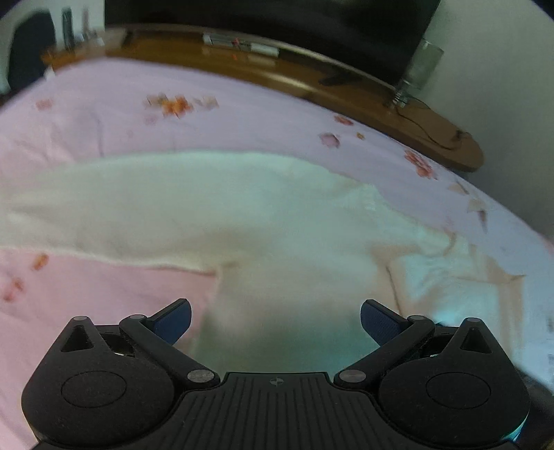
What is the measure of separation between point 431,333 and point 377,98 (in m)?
0.828

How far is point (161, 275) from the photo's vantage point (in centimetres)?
18.2

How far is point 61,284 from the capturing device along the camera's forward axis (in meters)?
0.150

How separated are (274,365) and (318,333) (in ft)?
0.137

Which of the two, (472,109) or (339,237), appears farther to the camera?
(472,109)

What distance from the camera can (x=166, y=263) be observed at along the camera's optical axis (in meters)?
0.188

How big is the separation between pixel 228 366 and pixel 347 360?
8.9 centimetres

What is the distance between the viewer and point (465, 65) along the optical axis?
2.067ft

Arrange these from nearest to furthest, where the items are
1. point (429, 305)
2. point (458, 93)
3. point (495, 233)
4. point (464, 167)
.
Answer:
point (429, 305) < point (495, 233) < point (464, 167) < point (458, 93)

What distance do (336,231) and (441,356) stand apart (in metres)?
0.186

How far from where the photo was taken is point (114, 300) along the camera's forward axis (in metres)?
0.160

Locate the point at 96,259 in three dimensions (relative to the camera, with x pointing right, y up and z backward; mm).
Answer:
(-147, -15, -172)

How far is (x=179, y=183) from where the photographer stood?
23.2 cm

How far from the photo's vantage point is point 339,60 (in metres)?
0.643

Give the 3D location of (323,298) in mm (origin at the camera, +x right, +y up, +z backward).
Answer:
(36, -46, -200)

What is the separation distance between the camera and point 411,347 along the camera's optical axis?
74 millimetres

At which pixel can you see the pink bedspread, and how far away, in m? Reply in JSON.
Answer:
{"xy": [104, 114], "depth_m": 0.260}

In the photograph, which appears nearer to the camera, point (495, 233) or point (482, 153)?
point (495, 233)
